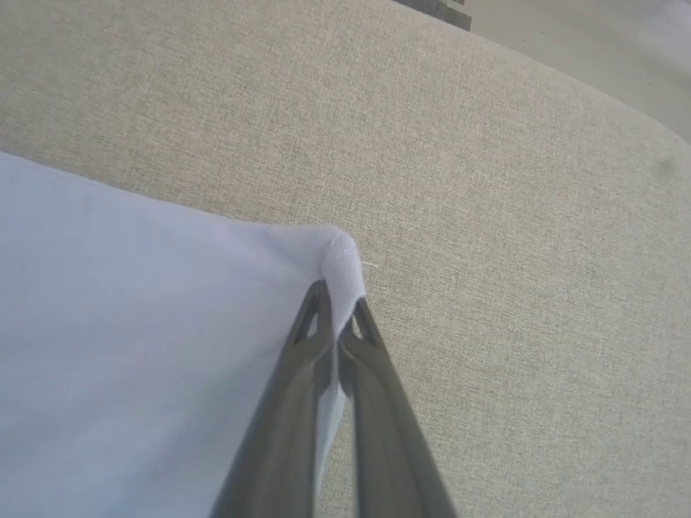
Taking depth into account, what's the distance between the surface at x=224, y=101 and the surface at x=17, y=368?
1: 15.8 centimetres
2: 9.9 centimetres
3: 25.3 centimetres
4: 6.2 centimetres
1
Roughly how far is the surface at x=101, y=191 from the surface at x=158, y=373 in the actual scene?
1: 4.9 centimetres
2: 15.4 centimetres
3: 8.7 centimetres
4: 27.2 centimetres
3
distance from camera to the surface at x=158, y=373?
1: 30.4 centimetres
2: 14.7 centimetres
2
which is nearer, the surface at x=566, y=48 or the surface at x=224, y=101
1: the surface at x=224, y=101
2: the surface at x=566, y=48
1
